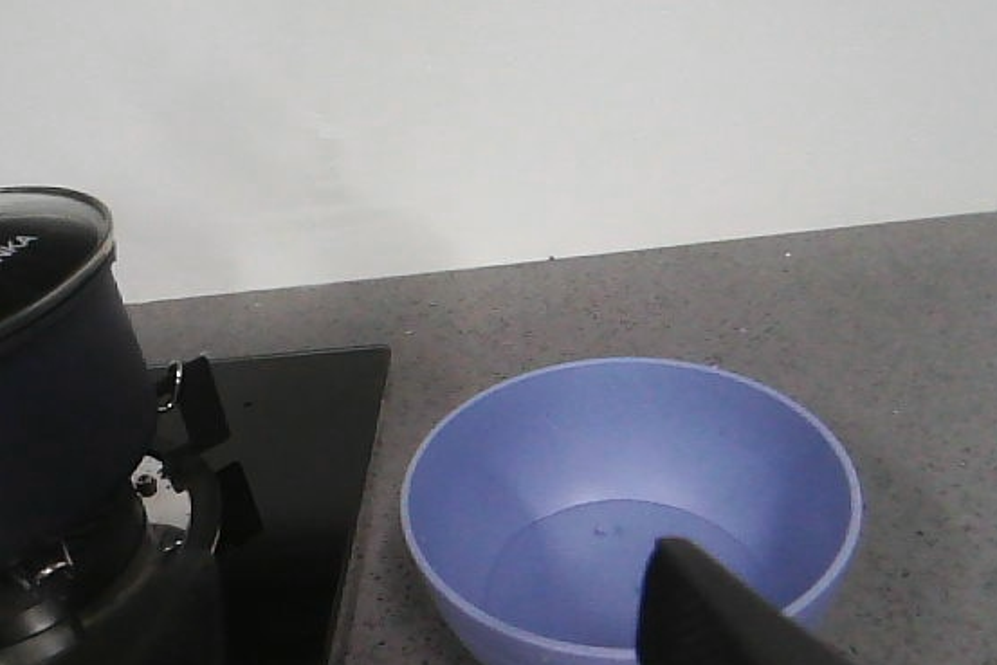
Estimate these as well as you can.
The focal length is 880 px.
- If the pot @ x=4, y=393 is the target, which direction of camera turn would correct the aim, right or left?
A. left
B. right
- A
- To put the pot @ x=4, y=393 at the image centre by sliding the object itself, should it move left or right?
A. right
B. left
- A
